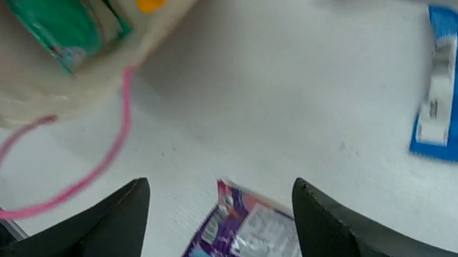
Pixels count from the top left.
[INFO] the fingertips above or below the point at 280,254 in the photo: above
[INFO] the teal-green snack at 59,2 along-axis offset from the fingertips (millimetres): 227
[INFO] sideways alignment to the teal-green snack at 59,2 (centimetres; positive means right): -15.0
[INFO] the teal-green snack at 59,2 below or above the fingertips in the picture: above
